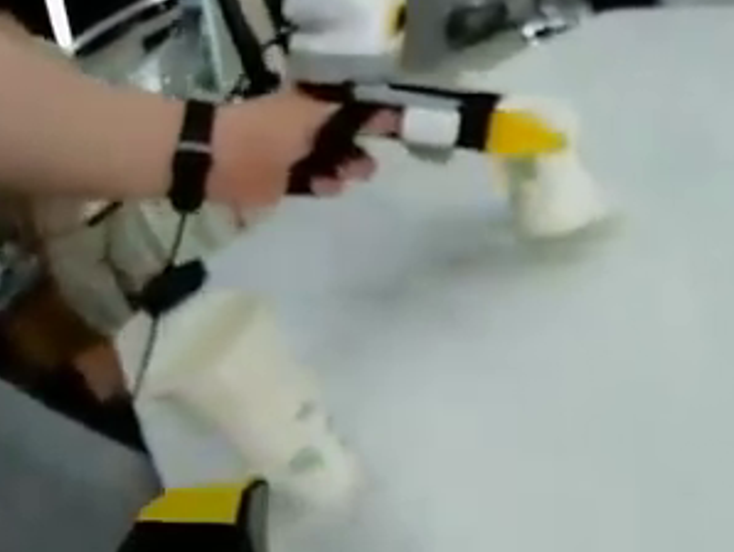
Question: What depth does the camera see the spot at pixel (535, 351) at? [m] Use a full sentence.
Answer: The spot at pixel (535, 351) sits 0.298 m from the camera.

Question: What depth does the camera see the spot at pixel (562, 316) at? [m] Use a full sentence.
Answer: The spot at pixel (562, 316) sits 0.309 m from the camera.

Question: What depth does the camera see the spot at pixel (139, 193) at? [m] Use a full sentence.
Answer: The spot at pixel (139, 193) sits 0.322 m from the camera.

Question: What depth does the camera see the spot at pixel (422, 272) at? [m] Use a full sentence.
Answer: The spot at pixel (422, 272) sits 0.427 m from the camera.

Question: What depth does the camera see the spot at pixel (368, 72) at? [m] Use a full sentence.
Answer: The spot at pixel (368, 72) sits 0.315 m from the camera.

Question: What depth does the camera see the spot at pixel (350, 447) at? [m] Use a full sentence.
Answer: The spot at pixel (350, 447) sits 0.305 m from the camera.

